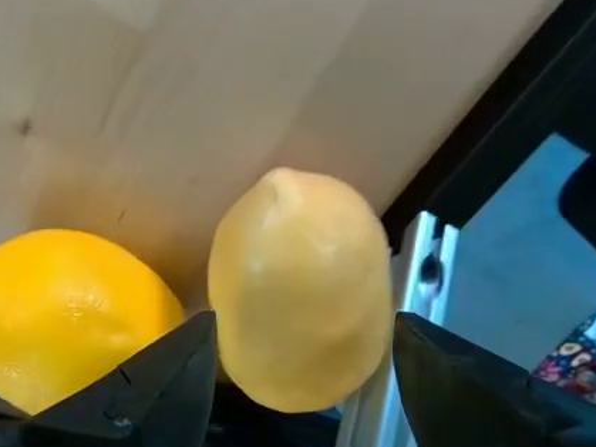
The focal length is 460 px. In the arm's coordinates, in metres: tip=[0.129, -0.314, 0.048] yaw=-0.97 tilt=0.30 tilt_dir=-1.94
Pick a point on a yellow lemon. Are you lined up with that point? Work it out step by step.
Yellow lemon: pixel (68, 305)
Where the gripper would land: (291, 331)
Gap right in the picture: about -0.056 m
Gap up in the picture: about -0.003 m
Picture right, in the arm's axes = (cos(yaw), sin(yaw)) = (cos(-0.97), sin(-0.97)) = (0.565, -0.825)
Picture up, in the arm's axes = (-sin(yaw), cos(yaw)) = (0.825, 0.565)
Move = gap right * picture right + gap up * picture up = -0.056 * (0.565, -0.825) + (-0.003) * (0.825, 0.565) = (-0.034, 0.045) m
Goal = tip + move = (0.129, -0.314) + (-0.034, 0.045) = (0.095, -0.269) m
Length of the move = sqrt((-0.034)^2 + 0.045^2) = 0.056 m
Lined up (within 0.02 m)? 0.056 >= 0.02, so no
